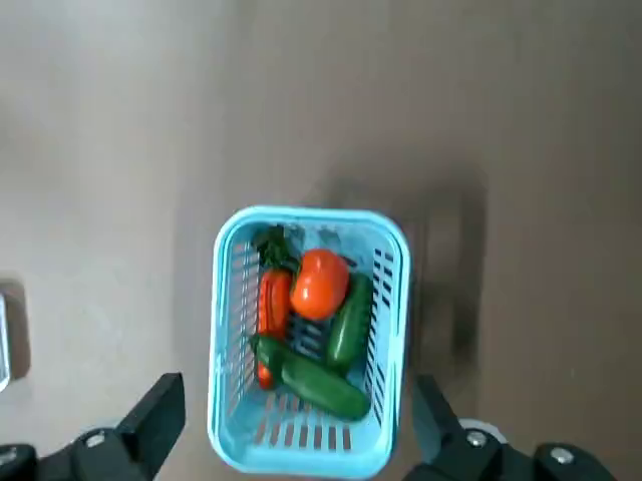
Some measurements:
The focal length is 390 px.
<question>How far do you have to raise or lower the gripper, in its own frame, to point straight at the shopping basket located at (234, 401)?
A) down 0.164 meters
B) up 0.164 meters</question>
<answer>A) down 0.164 meters</answer>
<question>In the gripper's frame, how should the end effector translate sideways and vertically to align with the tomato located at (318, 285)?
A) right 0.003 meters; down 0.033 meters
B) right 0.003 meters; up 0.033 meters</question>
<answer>A) right 0.003 meters; down 0.033 meters</answer>
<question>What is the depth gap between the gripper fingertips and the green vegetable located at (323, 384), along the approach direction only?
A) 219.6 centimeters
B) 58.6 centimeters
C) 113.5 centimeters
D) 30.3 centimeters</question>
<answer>D) 30.3 centimeters</answer>
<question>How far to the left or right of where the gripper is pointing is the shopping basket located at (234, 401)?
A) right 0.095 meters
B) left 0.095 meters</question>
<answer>B) left 0.095 meters</answer>
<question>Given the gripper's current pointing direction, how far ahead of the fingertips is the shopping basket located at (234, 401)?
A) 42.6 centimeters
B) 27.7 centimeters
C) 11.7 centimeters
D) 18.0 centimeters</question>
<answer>B) 27.7 centimeters</answer>
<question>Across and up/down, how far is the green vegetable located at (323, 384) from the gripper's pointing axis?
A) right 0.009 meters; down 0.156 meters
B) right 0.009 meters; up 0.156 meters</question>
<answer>A) right 0.009 meters; down 0.156 meters</answer>
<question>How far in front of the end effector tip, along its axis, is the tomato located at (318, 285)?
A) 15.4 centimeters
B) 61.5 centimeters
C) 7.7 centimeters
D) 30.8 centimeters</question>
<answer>D) 30.8 centimeters</answer>
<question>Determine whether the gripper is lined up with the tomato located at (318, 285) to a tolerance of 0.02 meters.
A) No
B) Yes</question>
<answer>A) No</answer>
